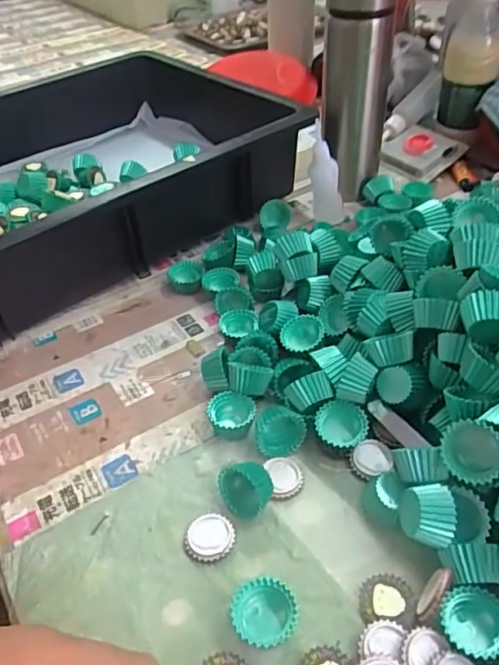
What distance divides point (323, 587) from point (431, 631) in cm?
5.6

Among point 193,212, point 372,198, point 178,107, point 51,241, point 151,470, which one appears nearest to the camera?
point 151,470

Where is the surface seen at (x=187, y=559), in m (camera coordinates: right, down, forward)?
(-0.035, 0.126, 0.310)

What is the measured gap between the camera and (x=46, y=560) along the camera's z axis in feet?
1.015

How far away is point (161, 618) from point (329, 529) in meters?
0.103

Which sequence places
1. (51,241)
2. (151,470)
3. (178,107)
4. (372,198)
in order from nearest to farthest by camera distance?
(151,470) → (51,241) → (372,198) → (178,107)

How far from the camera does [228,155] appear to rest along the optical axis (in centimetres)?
47.6

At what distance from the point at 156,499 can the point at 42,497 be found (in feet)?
0.234

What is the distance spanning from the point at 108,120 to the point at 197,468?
534 millimetres

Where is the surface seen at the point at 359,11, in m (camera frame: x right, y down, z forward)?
(0.096, -0.280, 0.478)

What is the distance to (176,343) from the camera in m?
0.442

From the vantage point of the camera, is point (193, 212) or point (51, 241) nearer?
point (51, 241)

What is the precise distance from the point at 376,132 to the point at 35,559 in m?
0.491

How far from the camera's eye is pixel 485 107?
1.936ft

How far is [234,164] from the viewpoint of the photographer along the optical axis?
49.1 centimetres

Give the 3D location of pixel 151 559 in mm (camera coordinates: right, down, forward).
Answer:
(-55, 127, 312)

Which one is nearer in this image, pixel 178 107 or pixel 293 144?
pixel 293 144

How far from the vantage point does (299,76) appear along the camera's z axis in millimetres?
768

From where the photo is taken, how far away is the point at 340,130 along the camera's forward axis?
1.828 feet

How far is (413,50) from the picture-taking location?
0.678 metres

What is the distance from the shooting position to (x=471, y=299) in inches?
12.56

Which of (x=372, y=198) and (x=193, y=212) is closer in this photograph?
(x=193, y=212)

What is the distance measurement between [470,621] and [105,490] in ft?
0.704
